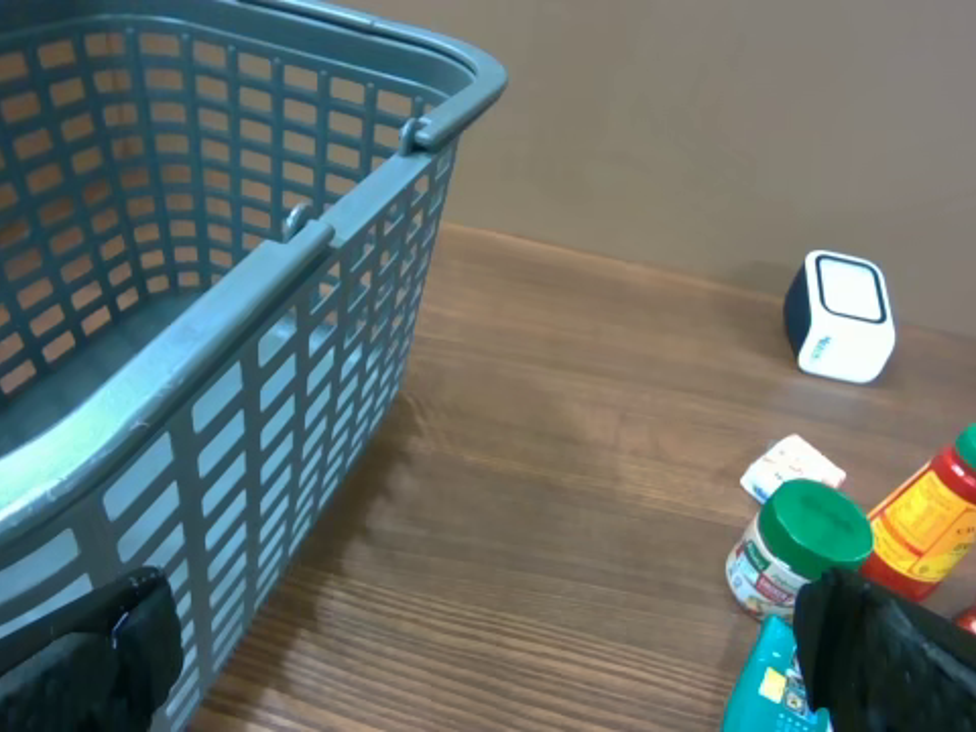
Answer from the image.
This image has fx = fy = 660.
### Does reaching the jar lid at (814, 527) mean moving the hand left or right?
right

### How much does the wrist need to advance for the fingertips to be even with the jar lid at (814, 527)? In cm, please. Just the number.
26.0

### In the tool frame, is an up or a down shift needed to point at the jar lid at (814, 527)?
down

